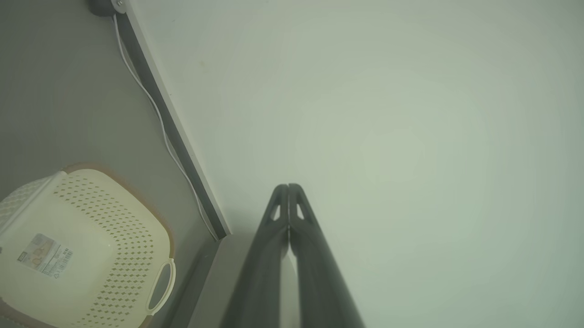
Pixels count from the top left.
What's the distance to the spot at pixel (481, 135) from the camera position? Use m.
Relative to the camera, the spot at pixel (481, 135) sits at a depth of 0.693m.

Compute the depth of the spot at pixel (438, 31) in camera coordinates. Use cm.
In camera coordinates, the spot at pixel (438, 31) has a depth of 56.8cm.

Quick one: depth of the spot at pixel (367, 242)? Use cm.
Measured from the camera, the spot at pixel (367, 242) is 96.9cm away.

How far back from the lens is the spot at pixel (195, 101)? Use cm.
The estimated depth of the spot at pixel (195, 101) from the camera is 71.5cm.

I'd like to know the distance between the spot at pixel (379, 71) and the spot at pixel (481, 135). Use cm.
The segment joining the spot at pixel (379, 71) and the spot at pixel (481, 135) has a length of 40.2cm.

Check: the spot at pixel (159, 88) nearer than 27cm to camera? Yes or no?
No

